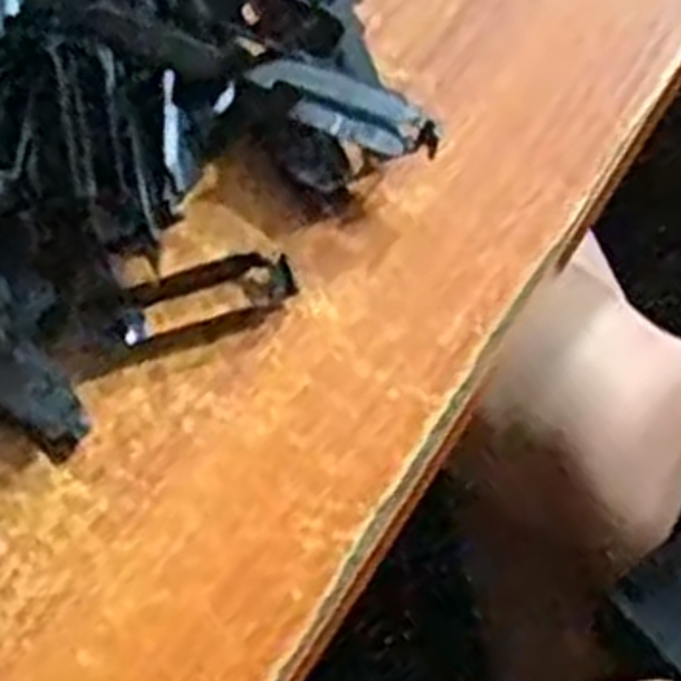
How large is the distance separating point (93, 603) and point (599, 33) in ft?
0.708

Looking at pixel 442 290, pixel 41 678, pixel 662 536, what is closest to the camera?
pixel 41 678

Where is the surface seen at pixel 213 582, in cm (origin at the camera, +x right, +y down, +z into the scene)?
(-3.0, 5.7, 34.2)

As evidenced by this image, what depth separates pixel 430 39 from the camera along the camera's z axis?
403 mm

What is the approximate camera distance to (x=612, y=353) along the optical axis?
52.0 centimetres

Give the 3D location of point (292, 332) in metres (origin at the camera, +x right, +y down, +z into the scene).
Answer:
(-0.013, -0.002, 0.367)

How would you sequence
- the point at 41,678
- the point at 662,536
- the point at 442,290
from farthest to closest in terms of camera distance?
1. the point at 662,536
2. the point at 442,290
3. the point at 41,678

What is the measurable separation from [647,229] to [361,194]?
0.432 m

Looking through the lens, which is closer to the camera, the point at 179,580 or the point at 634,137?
the point at 179,580

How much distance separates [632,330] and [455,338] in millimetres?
184

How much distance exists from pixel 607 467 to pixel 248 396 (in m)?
0.173

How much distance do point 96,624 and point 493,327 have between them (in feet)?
0.406

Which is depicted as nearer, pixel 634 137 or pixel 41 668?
pixel 41 668

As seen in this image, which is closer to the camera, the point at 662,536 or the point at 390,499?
the point at 390,499

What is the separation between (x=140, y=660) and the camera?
1.101 feet

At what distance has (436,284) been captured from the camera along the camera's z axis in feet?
1.222

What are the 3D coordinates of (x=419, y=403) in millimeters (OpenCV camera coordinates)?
(21, 16, 361)

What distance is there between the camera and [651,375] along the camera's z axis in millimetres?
505

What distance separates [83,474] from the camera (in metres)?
0.351

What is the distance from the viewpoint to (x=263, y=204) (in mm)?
381

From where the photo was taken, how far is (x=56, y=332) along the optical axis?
35.5 cm

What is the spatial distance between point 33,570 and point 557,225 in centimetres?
16.3

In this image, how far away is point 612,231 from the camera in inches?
30.74
